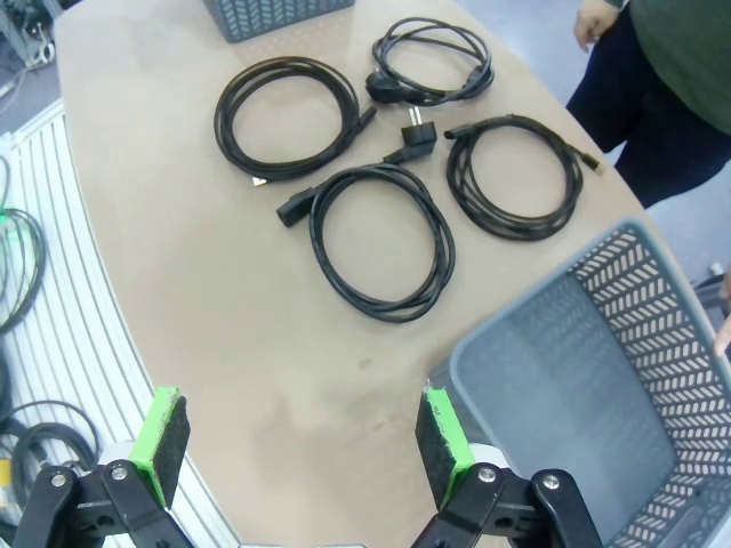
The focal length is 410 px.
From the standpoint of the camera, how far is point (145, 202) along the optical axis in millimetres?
415

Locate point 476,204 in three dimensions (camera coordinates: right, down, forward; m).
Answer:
(0.117, -0.083, 0.424)

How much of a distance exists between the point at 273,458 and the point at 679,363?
401 millimetres

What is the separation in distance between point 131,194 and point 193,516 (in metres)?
0.407

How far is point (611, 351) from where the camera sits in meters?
0.394

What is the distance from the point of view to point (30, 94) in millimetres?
1444

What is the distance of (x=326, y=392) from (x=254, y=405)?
0.068 meters

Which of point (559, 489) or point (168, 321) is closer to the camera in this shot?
point (559, 489)

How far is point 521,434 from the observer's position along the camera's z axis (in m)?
0.366

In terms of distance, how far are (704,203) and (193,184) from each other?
6.976ft

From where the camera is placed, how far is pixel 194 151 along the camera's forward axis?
435 millimetres

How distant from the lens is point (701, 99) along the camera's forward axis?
0.487m

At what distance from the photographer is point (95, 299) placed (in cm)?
52.5

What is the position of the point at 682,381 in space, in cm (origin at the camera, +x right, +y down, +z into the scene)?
(31.8, 9.9, 32.4)

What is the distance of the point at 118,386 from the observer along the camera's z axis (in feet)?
1.618

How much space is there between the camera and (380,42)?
48.9 cm

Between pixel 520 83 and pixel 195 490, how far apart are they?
68.5 cm

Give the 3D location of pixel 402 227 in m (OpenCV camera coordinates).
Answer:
(0.037, -0.057, 0.422)

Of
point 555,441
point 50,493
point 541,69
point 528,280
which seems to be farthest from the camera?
point 541,69

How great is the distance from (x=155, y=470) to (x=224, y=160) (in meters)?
0.405

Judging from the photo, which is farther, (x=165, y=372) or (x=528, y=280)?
(x=528, y=280)

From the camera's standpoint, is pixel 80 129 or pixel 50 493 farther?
pixel 80 129

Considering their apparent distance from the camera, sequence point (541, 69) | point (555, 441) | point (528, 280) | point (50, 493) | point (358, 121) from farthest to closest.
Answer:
point (541, 69), point (358, 121), point (528, 280), point (555, 441), point (50, 493)
